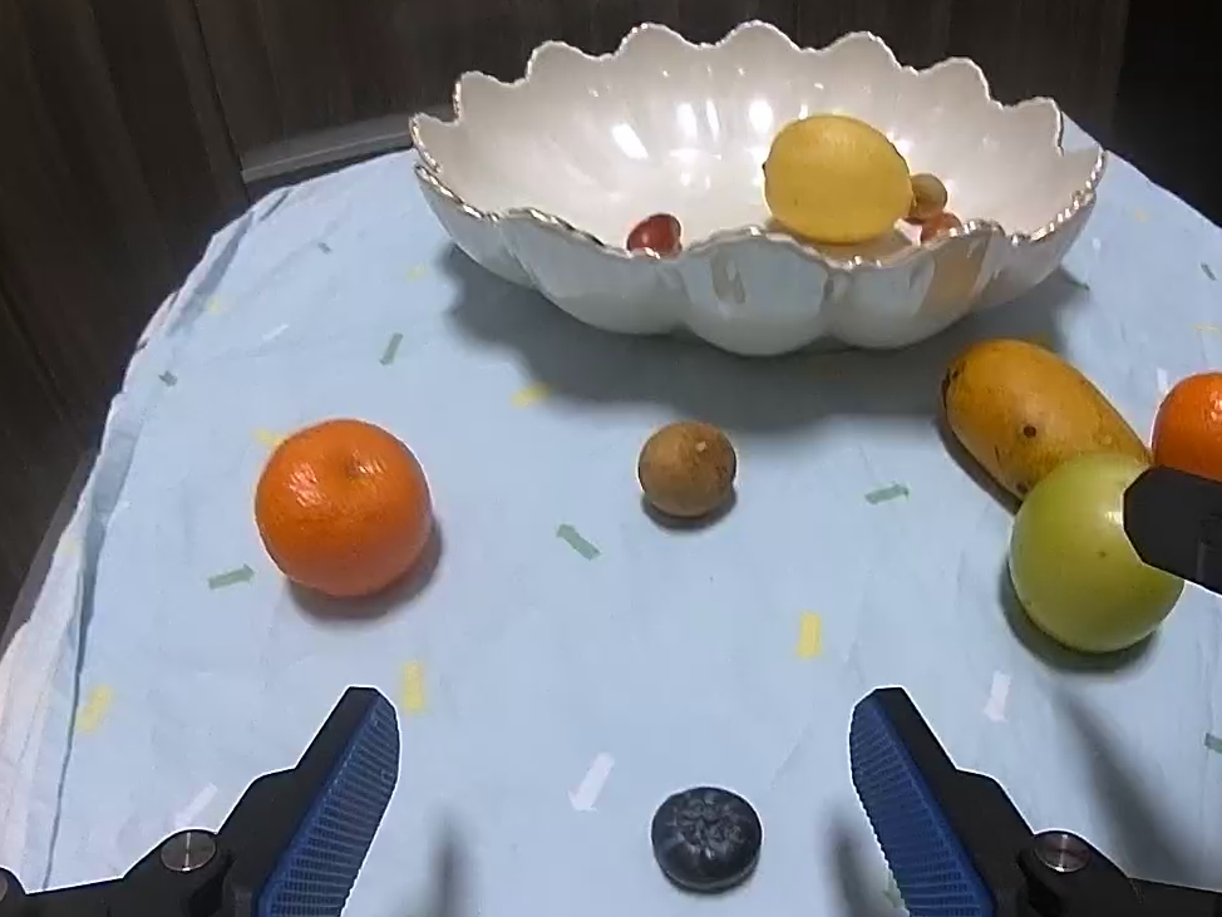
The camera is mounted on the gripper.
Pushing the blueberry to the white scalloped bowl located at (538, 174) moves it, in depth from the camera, farther
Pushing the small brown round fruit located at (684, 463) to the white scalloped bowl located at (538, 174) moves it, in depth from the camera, farther
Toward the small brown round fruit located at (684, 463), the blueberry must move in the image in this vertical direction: up.
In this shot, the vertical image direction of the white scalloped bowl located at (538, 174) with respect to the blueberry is up.
